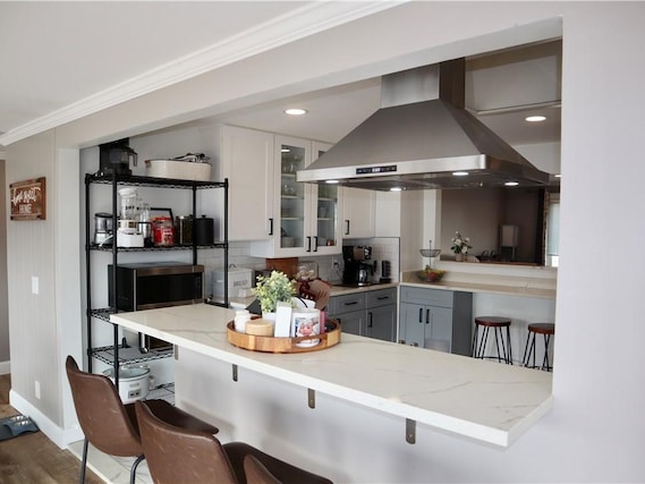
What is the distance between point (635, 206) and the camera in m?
1.15

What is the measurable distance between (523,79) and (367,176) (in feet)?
4.53

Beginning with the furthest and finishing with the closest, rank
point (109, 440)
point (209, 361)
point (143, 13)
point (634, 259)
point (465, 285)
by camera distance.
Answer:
1. point (465, 285)
2. point (209, 361)
3. point (109, 440)
4. point (143, 13)
5. point (634, 259)

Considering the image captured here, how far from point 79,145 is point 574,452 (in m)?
3.22

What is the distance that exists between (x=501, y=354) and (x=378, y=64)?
3733 millimetres

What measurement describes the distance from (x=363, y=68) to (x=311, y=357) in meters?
1.00

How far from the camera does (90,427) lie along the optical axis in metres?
2.10

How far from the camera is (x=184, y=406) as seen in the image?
275 cm

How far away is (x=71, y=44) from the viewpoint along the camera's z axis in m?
2.04

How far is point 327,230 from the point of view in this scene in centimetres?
472

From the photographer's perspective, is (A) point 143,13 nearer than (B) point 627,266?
No

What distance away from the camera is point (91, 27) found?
1861mm

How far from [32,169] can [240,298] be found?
185cm

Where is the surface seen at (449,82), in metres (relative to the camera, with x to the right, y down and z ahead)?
(0.53, -0.66, 2.08)

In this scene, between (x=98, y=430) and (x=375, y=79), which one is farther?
(x=375, y=79)

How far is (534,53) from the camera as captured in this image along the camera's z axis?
245 centimetres

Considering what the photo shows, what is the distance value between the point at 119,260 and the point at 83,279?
0.97 ft

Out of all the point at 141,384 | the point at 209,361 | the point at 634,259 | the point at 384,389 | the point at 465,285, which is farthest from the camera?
the point at 465,285

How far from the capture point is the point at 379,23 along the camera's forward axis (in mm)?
1552

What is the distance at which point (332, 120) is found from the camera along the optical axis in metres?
3.61

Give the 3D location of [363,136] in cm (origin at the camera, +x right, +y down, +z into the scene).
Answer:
(17, -44, 209)

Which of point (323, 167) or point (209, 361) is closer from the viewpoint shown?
point (323, 167)

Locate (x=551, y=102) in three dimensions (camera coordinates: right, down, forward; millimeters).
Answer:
(1340, -816, 2934)
